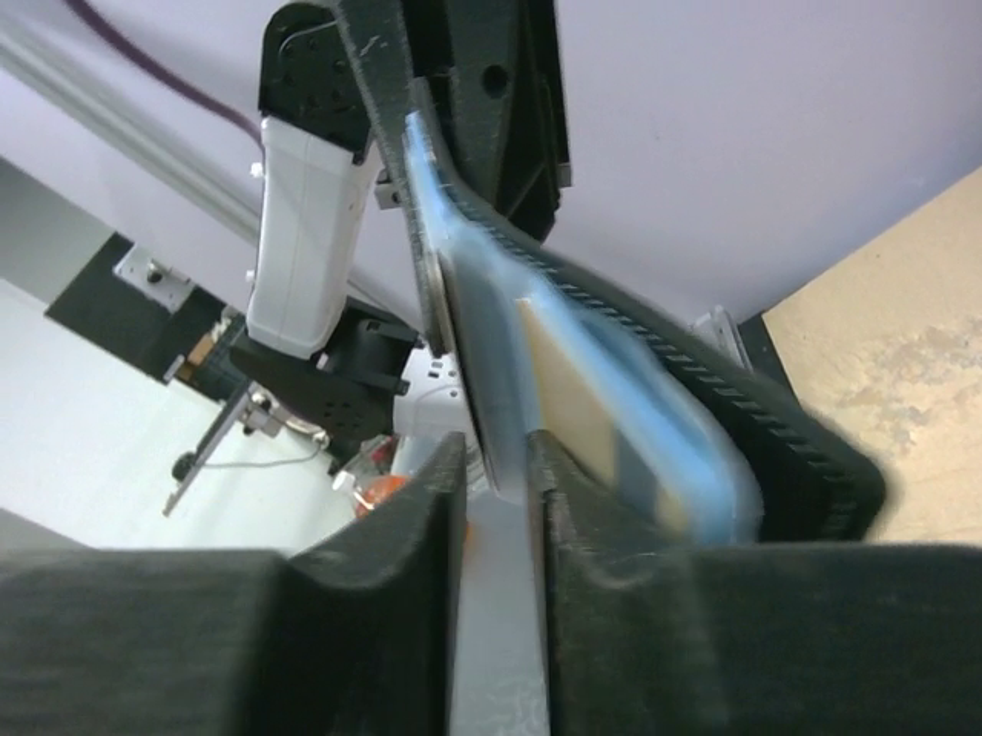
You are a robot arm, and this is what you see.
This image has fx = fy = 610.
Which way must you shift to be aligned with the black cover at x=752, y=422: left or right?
Right, no doubt.

